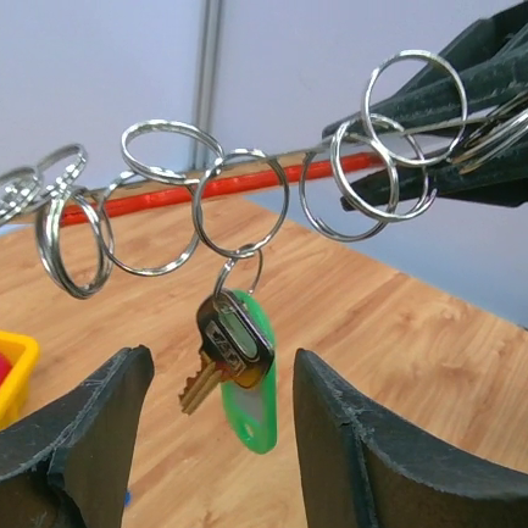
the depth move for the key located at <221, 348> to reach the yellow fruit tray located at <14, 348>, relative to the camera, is farther
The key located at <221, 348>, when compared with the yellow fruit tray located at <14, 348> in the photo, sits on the right.
